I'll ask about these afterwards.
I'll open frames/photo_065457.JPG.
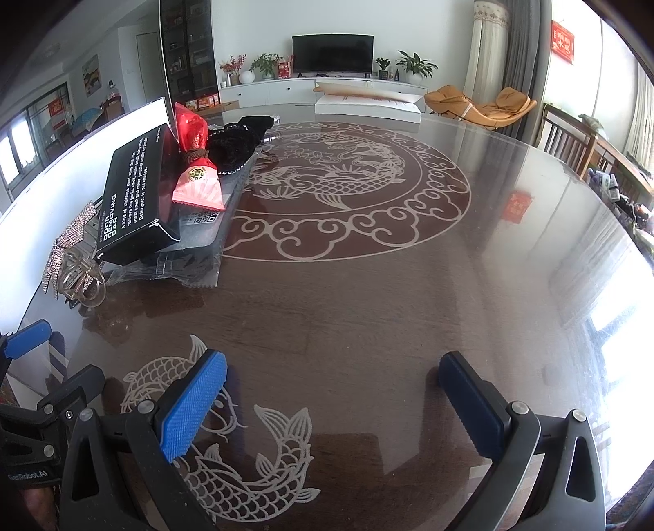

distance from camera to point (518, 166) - 31.1cm
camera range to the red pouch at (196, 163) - 15.7cm
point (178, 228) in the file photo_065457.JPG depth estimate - 14.9cm
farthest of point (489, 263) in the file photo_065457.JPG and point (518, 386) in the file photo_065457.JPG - point (489, 263) in the file photo_065457.JPG
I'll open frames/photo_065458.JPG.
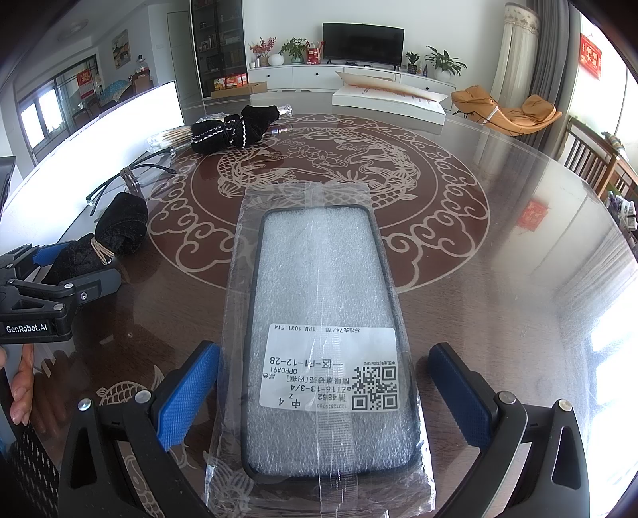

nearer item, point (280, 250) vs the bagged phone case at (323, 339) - the bagged phone case at (323, 339)
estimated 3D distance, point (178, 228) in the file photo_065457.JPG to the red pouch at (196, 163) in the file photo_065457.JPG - 5.3cm
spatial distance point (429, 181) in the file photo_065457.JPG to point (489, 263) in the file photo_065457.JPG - 11.9cm
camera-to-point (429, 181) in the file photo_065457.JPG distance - 23.5cm
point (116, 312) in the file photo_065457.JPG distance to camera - 13.1cm
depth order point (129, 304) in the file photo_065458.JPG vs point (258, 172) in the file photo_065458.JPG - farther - point (258, 172) in the file photo_065458.JPG
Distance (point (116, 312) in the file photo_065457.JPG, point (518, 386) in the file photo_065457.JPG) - 26.3cm
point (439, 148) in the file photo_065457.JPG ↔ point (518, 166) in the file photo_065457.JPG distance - 16.5cm
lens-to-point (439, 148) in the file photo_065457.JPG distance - 30.9cm
